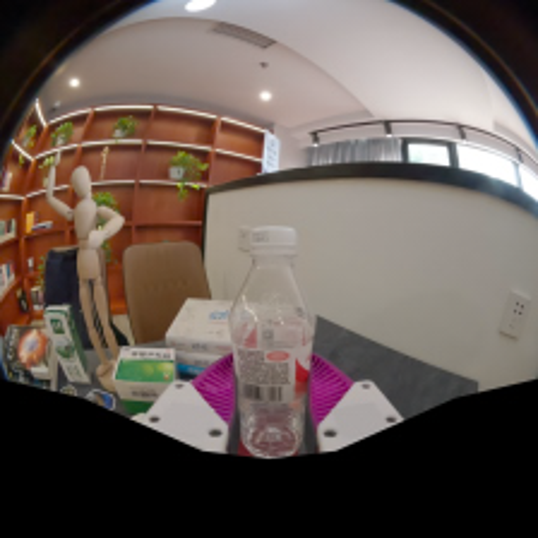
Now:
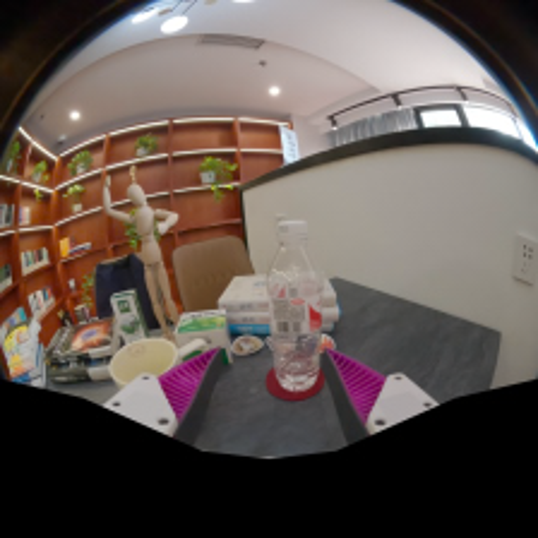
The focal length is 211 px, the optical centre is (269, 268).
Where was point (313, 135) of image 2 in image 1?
[292, 149]
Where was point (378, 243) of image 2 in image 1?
[357, 280]
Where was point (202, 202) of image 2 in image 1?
[166, 198]
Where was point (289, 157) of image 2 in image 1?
[268, 166]
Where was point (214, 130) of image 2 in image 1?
[195, 125]
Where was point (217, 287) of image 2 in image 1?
[167, 295]
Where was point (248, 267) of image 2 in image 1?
[202, 279]
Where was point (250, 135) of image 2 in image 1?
[229, 137]
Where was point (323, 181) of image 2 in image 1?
[303, 199]
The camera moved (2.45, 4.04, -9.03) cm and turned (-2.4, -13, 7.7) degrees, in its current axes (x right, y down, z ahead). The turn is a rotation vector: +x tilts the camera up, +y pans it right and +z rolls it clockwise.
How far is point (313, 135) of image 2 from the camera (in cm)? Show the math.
Same point in image 1: (292, 149)
Lens distortion: too large to triangulate
Depth by eye ≈ 253.7 cm
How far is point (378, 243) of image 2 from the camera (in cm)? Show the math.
Same point in image 1: (357, 280)
Lens distortion: too large to triangulate
Depth by eye ≈ 51.4 cm
